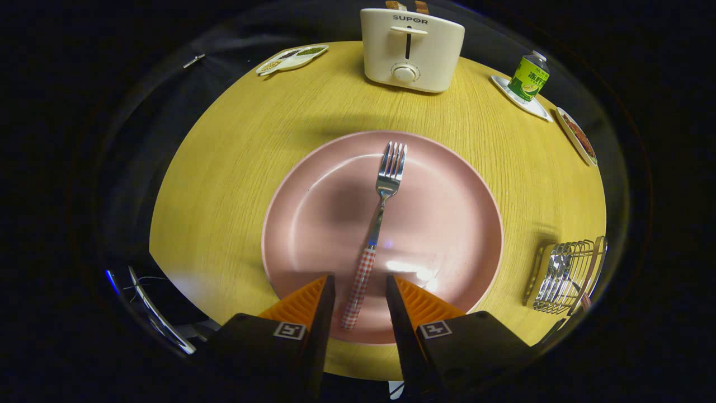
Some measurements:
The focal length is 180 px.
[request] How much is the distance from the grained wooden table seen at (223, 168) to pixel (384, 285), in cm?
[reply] about 25.5 cm
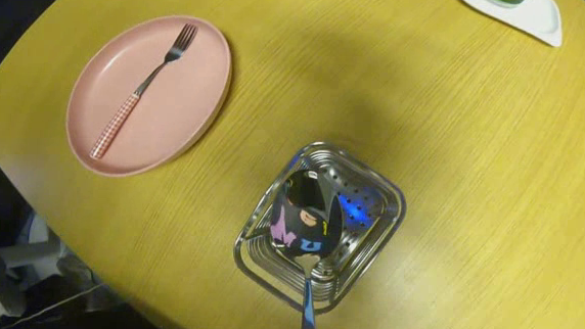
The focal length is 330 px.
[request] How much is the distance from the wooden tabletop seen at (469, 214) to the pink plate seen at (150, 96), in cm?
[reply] about 33.7 cm
